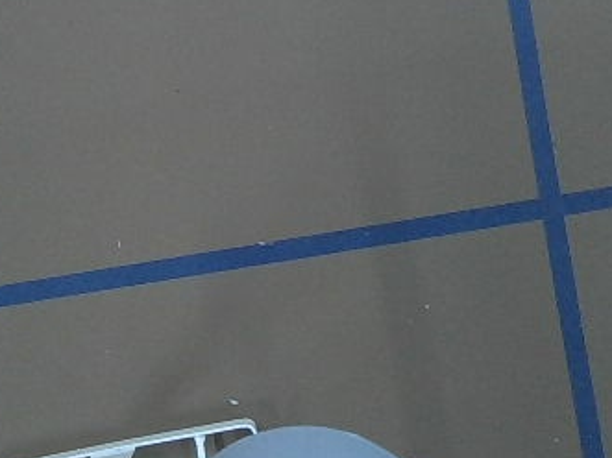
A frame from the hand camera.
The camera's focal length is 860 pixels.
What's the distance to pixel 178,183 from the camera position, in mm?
403 millimeters
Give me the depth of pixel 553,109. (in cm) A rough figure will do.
42 centimeters
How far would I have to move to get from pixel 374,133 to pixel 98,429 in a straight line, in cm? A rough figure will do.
19 centimeters
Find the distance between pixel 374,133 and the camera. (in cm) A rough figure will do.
41 centimeters
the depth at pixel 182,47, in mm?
405 millimeters
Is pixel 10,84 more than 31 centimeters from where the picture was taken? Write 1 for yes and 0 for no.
1
